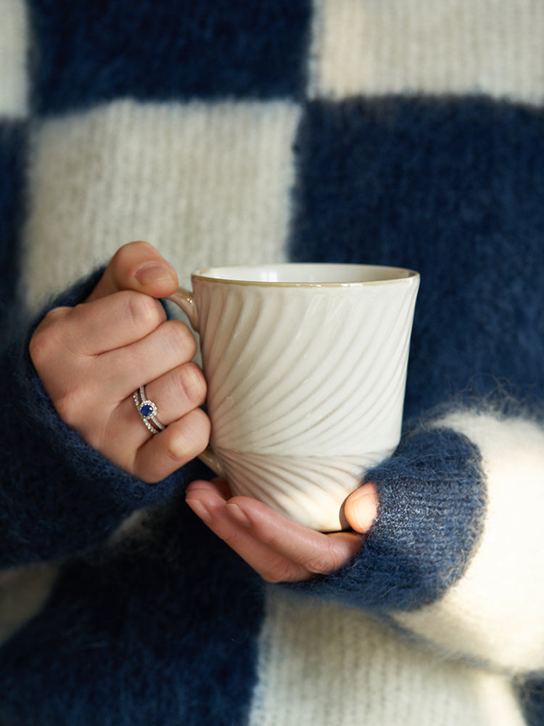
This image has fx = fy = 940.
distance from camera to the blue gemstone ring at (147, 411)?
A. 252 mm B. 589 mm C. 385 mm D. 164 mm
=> C.
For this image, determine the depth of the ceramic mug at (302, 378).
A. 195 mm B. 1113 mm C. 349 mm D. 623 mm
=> C.
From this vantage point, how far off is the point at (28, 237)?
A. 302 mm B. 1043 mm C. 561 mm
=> C.
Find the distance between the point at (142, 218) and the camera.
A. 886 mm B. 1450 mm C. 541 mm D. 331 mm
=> C.
